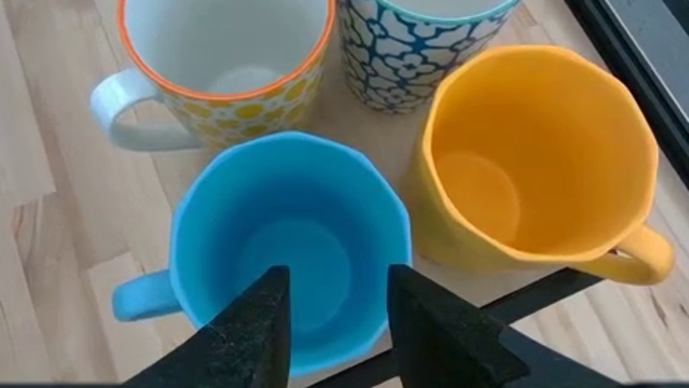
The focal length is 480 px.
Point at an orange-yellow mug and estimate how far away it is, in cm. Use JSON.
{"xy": [539, 154], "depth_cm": 23.8}
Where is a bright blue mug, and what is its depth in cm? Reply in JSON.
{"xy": [289, 248], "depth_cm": 25.9}
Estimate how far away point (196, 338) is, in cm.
7.1
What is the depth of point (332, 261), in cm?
25.5
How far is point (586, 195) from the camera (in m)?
0.214
